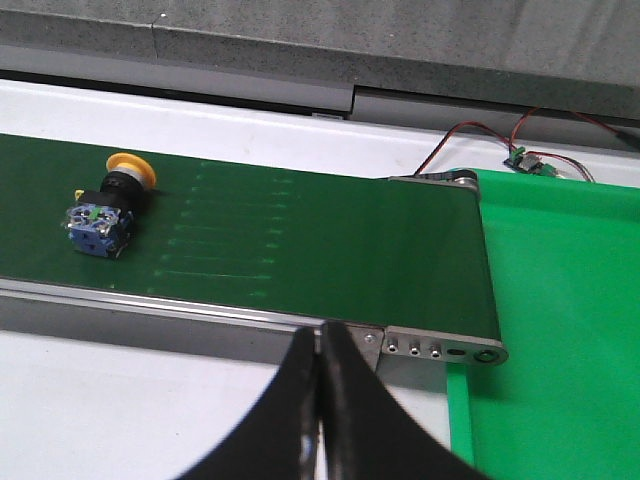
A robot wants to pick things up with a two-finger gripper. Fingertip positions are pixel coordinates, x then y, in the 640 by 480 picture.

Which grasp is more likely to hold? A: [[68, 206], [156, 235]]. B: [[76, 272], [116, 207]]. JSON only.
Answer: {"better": "A", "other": "finger_hits_object"}

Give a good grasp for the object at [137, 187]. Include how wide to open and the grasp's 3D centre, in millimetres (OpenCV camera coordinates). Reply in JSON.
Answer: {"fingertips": [[73, 202], [160, 222]], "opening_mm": 70, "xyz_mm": [-150, -12, 371]}

